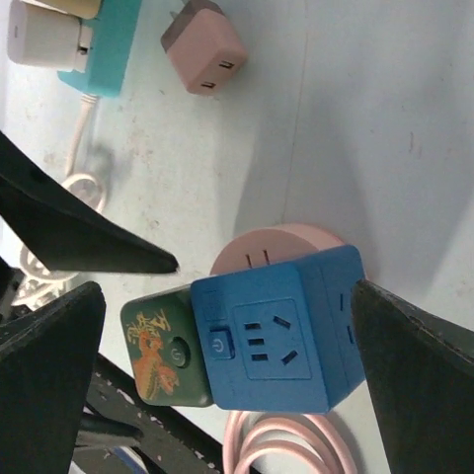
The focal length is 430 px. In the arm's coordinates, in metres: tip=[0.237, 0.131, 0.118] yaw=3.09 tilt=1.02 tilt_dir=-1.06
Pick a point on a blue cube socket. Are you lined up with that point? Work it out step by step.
Blue cube socket: at (272, 308)
Going straight down, the gripper lands at: (265, 279)
Gap right in the picture ~ 0.003 m
Gap up in the picture ~ -0.012 m
Picture right, in the arm's axes = (cos(yaw), sin(yaw)) = (cos(3.09), sin(3.09)) = (-0.999, 0.052)
Picture up, in the arm's axes = (-sin(yaw), cos(yaw)) = (-0.052, -0.999)
Move = gap right * picture right + gap up * picture up = 0.003 * (-0.999, 0.052) + (-0.012) * (-0.052, -0.999) = (-0.002, 0.012) m
Target = tip + move = (0.237, 0.131) + (-0.002, 0.012) = (0.235, 0.143) m
Distance to move = sqrt((-0.002)**2 + 0.012**2) = 0.012 m
Lined up (within 0.02 m)? 0.012 < 0.02, so yes
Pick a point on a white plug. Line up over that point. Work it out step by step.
White plug: at (47, 39)
Going straight down, the gripper lands at: (265, 279)
Gap right in the picture ~ -0.211 m
Gap up in the picture ~ 0.151 m
Picture right, in the arm's axes = (cos(yaw), sin(yaw)) = (cos(3.09), sin(3.09)) = (-0.999, 0.052)
Picture up, in the arm's axes = (-sin(yaw), cos(yaw)) = (-0.052, -0.999)
Move = gap right * picture right + gap up * picture up = -0.211 * (-0.999, 0.052) + 0.151 * (-0.052, -0.999) = (0.203, -0.162) m
Target = tip + move = (0.237, 0.131) + (0.203, -0.162) = (0.440, -0.031) m
Distance to move = sqrt(0.203**2 + (-0.162)**2) = 0.260 m
Lined up already (within 0.02 m)? 0.260 >= 0.02, so no
